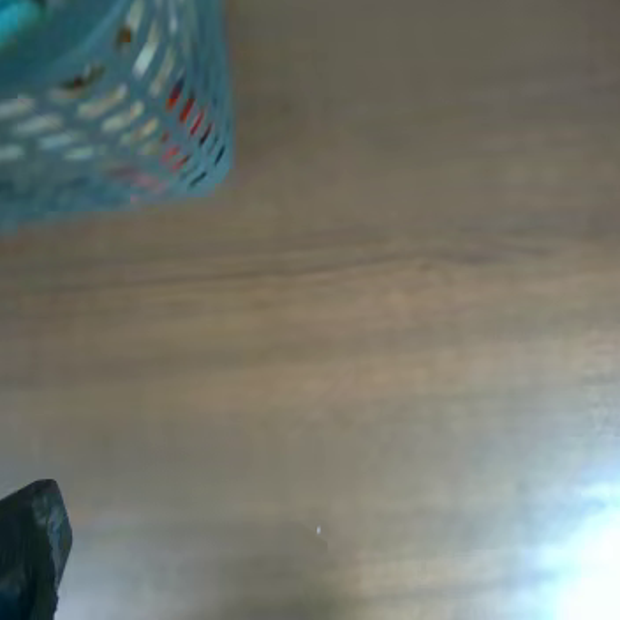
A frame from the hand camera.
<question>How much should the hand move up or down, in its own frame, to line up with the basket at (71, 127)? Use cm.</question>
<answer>up by 3.3 cm</answer>
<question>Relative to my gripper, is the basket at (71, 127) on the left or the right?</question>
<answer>left</answer>
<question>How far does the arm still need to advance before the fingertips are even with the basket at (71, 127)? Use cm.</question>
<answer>21.8 cm</answer>
